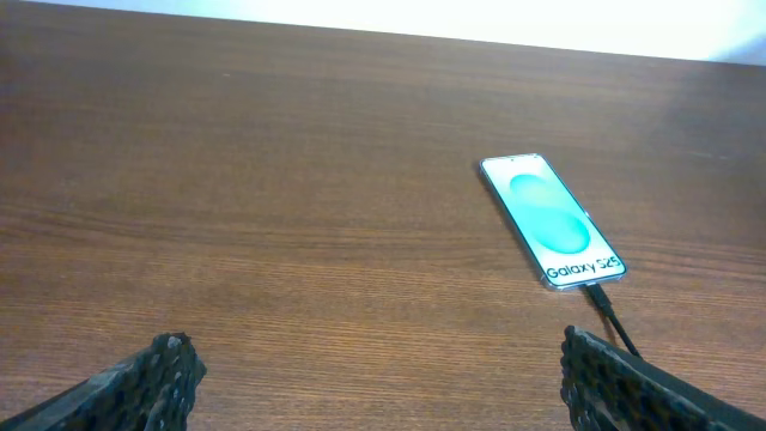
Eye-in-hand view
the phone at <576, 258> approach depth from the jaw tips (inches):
7.6
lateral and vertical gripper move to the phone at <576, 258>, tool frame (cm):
right 15.4 and down 9.4
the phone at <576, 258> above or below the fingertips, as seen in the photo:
above
